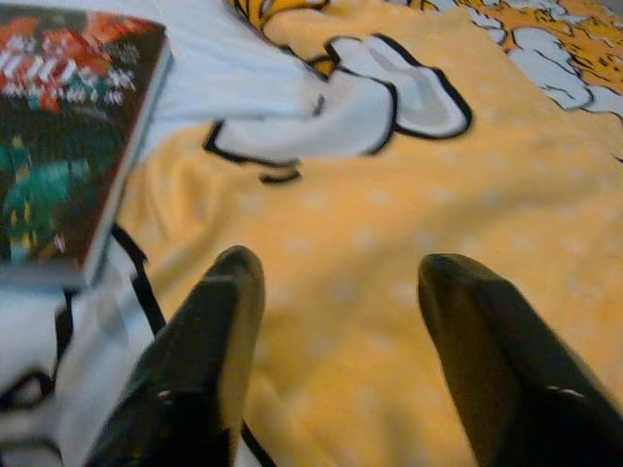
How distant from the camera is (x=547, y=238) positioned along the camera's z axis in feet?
0.660

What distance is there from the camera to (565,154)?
239 millimetres

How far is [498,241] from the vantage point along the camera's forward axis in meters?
0.195

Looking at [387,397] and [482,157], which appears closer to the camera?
[387,397]

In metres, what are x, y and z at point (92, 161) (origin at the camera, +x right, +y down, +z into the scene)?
(-0.112, -0.035, 0.201)

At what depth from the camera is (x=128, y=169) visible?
0.209 meters

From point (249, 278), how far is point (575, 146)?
0.254 meters

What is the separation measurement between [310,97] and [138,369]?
253 mm

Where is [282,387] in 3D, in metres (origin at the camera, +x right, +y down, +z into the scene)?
(-0.012, 0.065, 0.163)

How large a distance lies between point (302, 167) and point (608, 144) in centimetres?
31.1

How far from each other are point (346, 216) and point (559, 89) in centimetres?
37.7

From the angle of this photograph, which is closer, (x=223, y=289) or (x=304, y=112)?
(x=223, y=289)

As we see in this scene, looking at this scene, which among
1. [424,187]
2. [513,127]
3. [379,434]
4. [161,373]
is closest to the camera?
[161,373]

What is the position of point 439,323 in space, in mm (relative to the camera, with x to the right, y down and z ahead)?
(30, 22, 93)

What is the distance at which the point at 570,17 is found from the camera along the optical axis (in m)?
0.702

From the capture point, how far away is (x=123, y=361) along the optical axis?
0.524 ft

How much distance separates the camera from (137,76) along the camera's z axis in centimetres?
24.5

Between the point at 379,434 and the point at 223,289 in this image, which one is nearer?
the point at 223,289

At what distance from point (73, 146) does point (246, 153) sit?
90mm

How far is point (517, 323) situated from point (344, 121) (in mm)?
180

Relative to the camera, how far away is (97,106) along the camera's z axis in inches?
8.82

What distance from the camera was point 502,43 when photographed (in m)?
0.488

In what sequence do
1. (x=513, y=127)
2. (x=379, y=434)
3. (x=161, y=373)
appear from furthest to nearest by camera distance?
(x=513, y=127), (x=379, y=434), (x=161, y=373)
